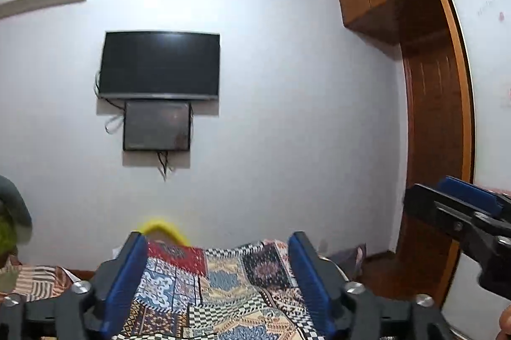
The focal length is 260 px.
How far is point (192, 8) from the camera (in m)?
1.50
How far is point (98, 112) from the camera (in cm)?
144.7
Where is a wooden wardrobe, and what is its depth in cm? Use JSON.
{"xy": [435, 119], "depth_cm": 150.2}
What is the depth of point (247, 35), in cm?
158.8
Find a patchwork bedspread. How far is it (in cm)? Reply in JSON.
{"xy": [172, 302], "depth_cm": 64.2}
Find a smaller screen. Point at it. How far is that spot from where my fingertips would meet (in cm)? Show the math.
Where the fingertips would meet: pixel (218, 237), depth ~ 13.1 cm
Smaller screen: pixel (157, 125), depth ~ 145.7 cm
Ahead = object depth - fingertip depth = 145.7 - 13.1 = 132.6 cm
Right of the fingertips ~ -35.6 cm
Down from the fingertips ~ -29.6 cm
Distance = sqrt(ahead**2 + right**2 + down**2) = sqrt(132.6**2 + (-35.6)**2 + (-29.6)**2) = 140.5 cm
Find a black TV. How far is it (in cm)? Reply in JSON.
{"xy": [160, 64], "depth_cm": 143.1}
